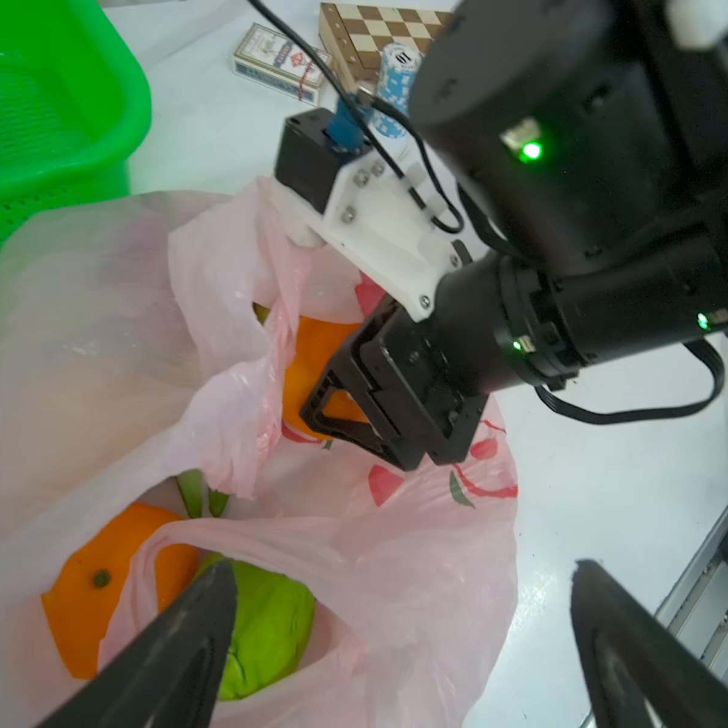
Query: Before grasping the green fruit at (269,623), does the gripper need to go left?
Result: Yes
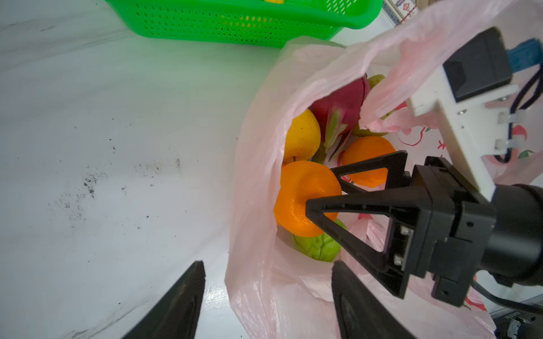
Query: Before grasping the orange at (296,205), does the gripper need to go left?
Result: No
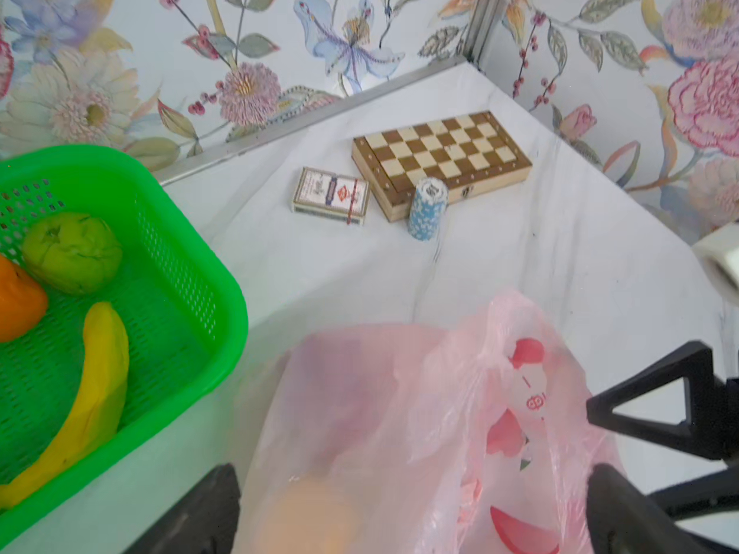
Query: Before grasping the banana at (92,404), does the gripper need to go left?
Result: Yes
